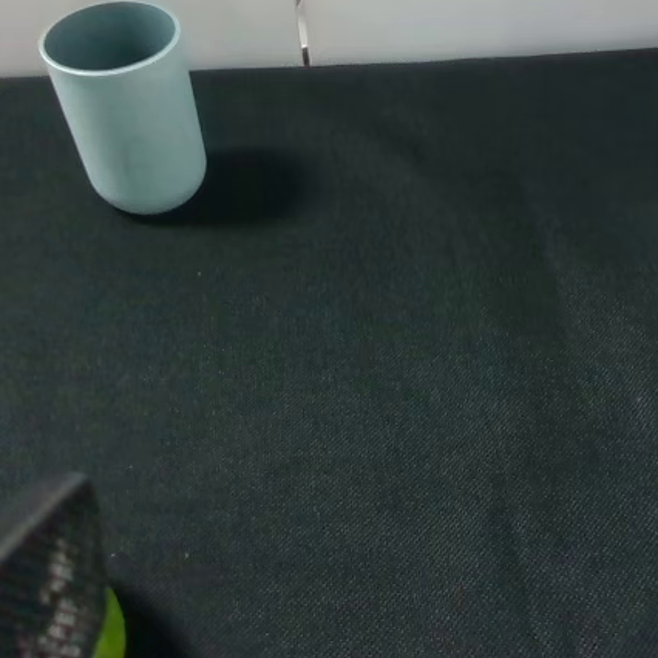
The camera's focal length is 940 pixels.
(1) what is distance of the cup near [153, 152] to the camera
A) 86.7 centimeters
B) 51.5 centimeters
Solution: B
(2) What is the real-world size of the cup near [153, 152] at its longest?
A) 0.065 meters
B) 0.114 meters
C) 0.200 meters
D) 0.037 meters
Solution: B
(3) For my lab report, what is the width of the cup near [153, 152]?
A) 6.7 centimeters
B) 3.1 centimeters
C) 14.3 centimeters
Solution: A
